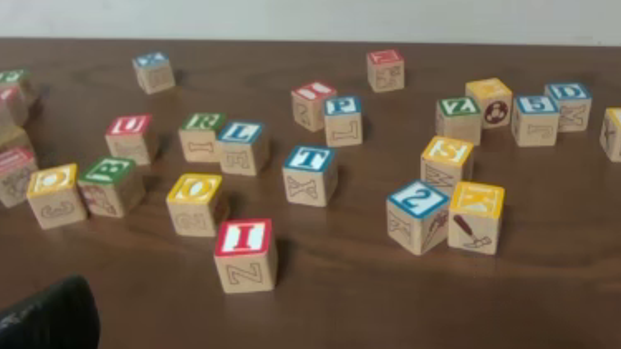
- Would shoving the J-marked block at pixel (418,205) rightward bring it closer to the middle of the picture?
= no
- From the camera, which is not to the left of the other, the red-lettered block at pixel (129,133) or the J-marked block at pixel (418,205)?
= the J-marked block
- Suppose the arm on whichever side of the frame is closer handles the red-lettered block at pixel (129,133). Is that the right-side arm?
= no
